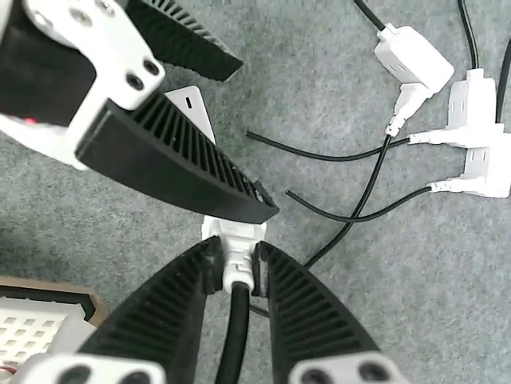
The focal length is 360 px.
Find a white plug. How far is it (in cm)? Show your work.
Position in the image: (471, 128)
Edges: (448, 108), (490, 145)
Span in pixels = √((490 - 448)² + (145 - 108)²) = 56 px
Actual span ≈ 4.1 cm
Depth = focal length · actual span / span in pixels = 360 · 4.1 / 56 = 26.4 cm
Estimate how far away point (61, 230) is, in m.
0.23
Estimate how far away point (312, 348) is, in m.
0.08
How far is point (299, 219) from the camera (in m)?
0.27
